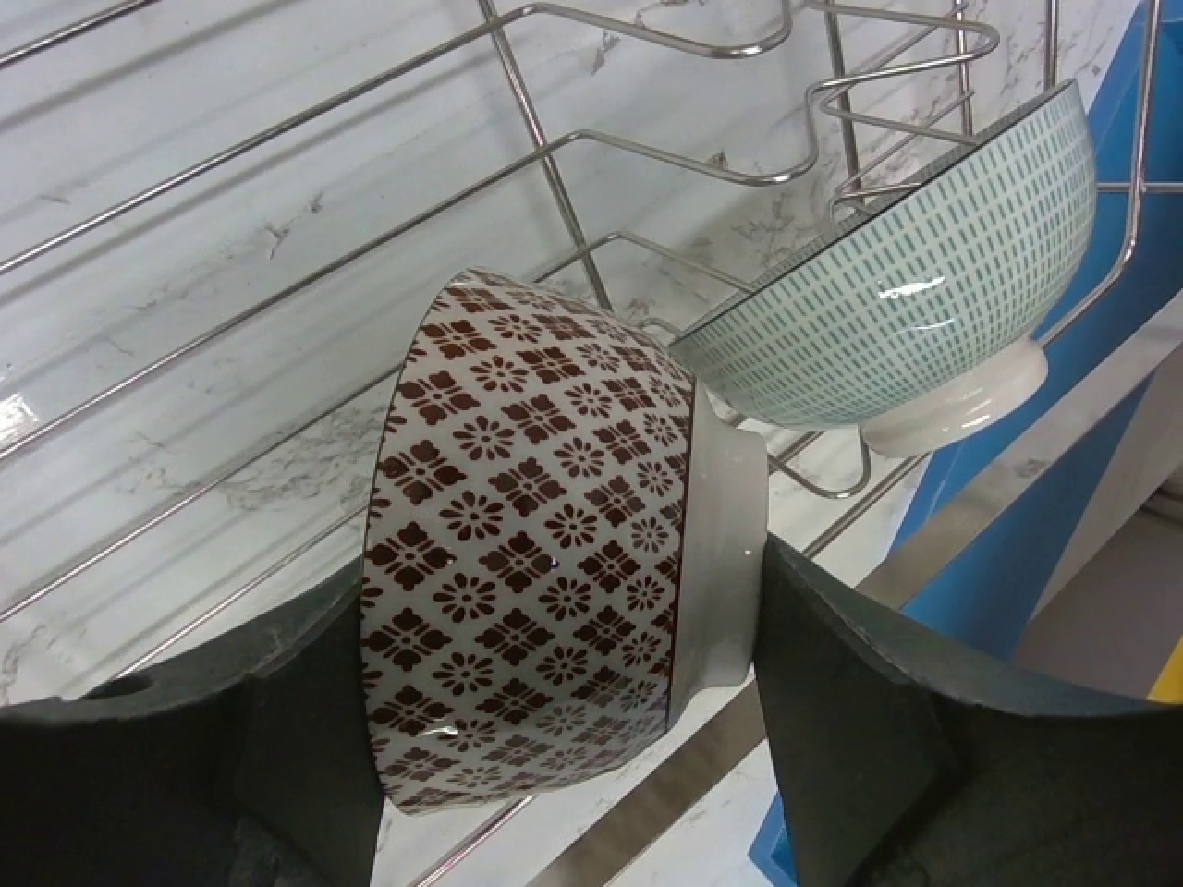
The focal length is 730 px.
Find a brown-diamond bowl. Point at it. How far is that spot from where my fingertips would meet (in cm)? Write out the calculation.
Where the fingertips would meet: pixel (578, 546), depth ≈ 14.9 cm
Brown-diamond bowl: pixel (536, 536), depth ≈ 10.7 cm
Forward = object depth - fingertip depth = 10.7 - 14.9 = -4.2 cm
Right of the fingertips ≈ -0.6 cm
Down from the fingertips ≈ -0.7 cm
Distance = √(forward² + right² + down²) = √((-4.2)² + (-0.6)² + (-0.7)²) = 4.3 cm
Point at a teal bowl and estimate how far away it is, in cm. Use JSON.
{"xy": [888, 259], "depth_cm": 14.2}
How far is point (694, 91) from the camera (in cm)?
23.4
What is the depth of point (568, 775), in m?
0.12
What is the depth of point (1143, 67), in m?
0.23
